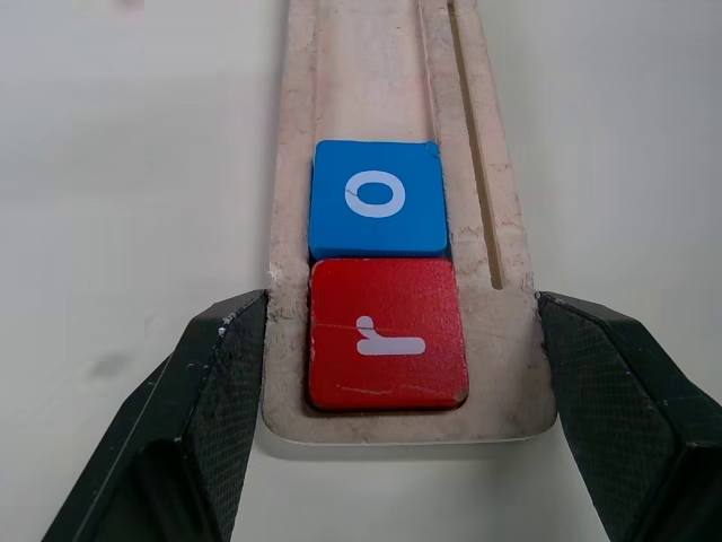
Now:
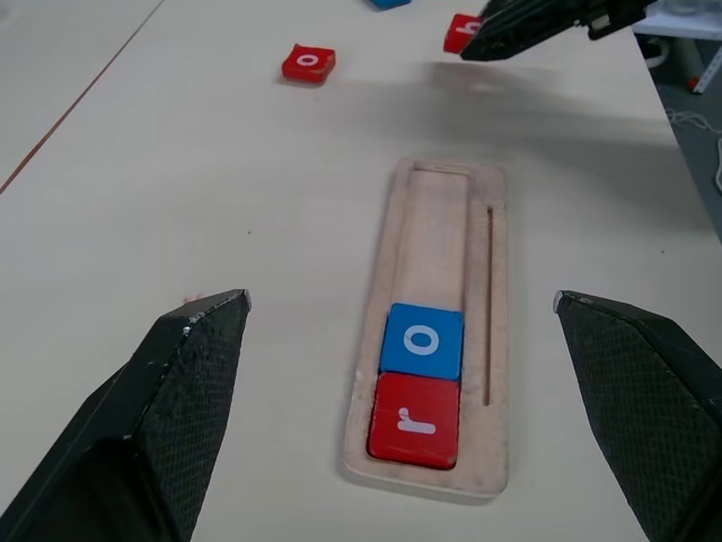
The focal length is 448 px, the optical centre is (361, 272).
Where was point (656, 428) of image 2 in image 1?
on the gripper
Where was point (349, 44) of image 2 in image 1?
out of view
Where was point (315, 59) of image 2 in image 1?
out of view
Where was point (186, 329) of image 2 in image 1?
on the gripper
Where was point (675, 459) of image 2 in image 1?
on the gripper
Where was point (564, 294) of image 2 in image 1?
on the gripper
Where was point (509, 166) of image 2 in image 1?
out of view
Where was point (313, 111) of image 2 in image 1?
out of view
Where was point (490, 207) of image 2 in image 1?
out of view
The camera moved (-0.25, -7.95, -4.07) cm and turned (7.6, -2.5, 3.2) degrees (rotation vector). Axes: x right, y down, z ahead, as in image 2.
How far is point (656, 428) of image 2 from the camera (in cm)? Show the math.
Same point in image 1: it moves with the camera, so can't triangulate
Depth by eye ≈ 6.9 cm
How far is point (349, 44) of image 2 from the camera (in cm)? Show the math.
Same point in image 1: out of view, so can't triangulate
Depth by eye ≈ 31.8 cm
